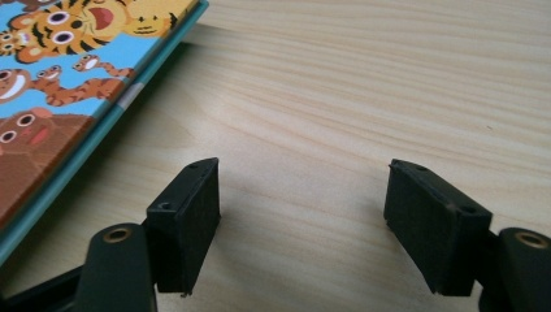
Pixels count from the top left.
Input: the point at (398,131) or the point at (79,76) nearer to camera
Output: point at (79,76)
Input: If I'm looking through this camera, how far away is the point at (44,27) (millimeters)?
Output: 118
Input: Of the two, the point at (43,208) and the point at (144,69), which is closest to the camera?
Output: point at (43,208)
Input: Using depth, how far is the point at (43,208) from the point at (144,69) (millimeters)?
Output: 61
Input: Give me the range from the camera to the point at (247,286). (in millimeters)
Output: 94
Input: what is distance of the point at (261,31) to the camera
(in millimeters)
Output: 164
